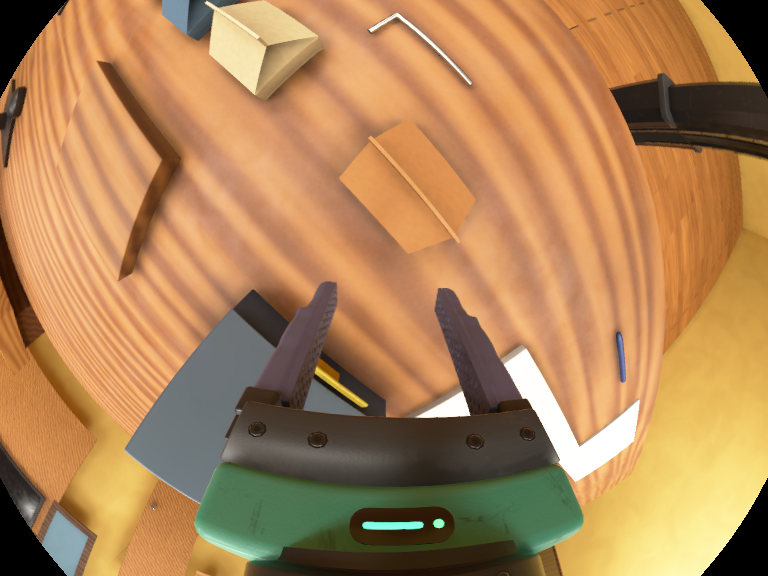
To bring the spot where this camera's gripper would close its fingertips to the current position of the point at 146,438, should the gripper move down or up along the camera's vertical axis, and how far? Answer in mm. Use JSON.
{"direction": "down", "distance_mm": 88}

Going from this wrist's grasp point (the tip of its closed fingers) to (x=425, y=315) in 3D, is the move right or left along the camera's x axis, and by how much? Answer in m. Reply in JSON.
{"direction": "right", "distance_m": 0.038}

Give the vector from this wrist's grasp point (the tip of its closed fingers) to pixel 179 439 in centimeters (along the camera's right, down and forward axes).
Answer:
(-13.3, 9.1, -6.0)

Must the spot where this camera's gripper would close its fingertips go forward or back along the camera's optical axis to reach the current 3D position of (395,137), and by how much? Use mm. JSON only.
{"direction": "back", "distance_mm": 25}

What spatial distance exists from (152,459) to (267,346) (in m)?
0.128

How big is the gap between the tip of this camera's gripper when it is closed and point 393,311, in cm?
7.7

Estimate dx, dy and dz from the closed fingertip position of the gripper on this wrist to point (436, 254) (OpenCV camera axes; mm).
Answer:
(44, -35, 51)

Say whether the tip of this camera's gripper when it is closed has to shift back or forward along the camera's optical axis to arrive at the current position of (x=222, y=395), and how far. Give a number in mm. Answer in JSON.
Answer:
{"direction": "back", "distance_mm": 23}

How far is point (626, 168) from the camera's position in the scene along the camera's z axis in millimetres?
172

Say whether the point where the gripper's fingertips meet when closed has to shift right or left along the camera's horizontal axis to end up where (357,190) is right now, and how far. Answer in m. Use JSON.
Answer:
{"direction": "left", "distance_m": 0.021}

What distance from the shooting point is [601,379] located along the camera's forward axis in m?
0.299

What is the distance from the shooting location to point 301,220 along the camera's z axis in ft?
0.680

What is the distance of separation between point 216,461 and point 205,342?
3.35 inches

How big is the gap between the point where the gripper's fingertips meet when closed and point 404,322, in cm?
8.6

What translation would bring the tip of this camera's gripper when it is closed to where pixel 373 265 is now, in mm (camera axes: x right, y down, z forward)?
(-11, -25, 56)

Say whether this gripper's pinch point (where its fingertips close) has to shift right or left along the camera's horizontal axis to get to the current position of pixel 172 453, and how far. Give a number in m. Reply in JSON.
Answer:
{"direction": "left", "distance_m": 0.135}

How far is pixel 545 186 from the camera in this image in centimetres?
19.0

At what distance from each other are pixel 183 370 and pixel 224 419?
0.044 metres

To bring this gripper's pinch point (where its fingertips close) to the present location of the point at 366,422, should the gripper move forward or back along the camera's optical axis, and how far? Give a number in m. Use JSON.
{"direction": "back", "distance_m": 0.111}

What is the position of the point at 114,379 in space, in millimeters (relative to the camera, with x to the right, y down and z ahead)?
(-620, 210, 331)
